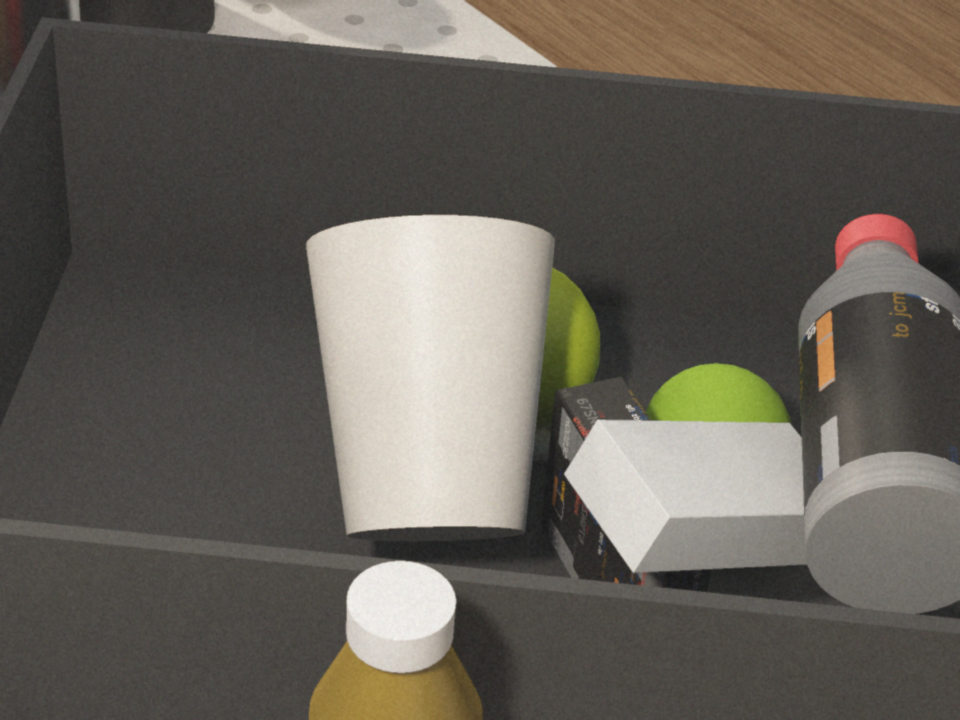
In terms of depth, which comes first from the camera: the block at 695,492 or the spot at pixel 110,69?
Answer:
Closer: the block at 695,492
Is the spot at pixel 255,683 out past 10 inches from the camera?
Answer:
yes
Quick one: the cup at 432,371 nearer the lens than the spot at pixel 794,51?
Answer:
yes
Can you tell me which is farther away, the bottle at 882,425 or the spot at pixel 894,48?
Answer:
The spot at pixel 894,48 is more distant.
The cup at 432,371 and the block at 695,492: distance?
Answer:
Estimated: 4.0 inches.
